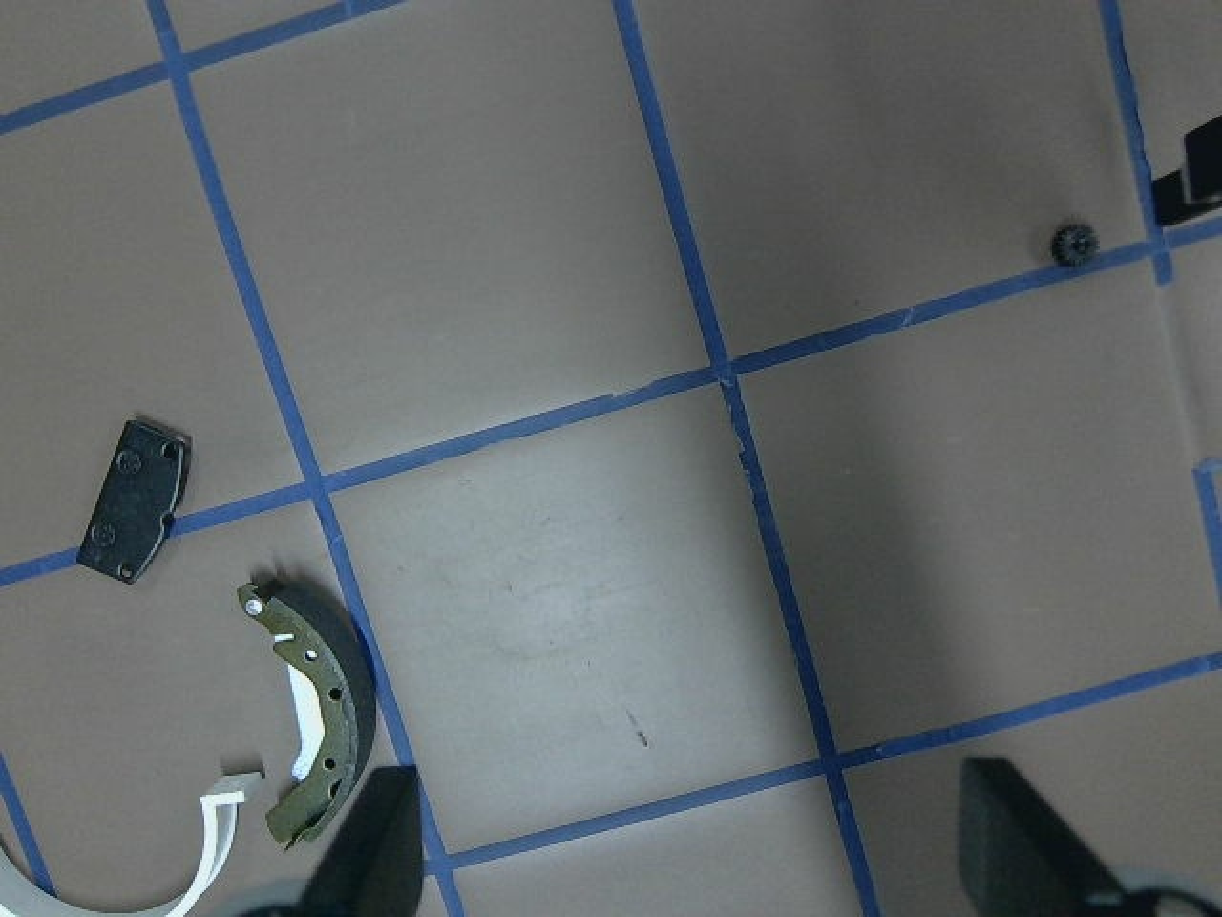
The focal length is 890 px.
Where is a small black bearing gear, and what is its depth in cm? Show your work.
Location: (1075, 243)
Opposite edges: (1051, 245), (1098, 245)
Span in pixels = 1098 - 1051 = 47 px
Actual span: about 2.5 cm
Distance = focal length * actual span / span in pixels = 890 * 2.5 / 47 = 47.3 cm
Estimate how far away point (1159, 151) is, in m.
0.470
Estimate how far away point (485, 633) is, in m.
0.514
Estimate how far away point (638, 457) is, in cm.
49.8
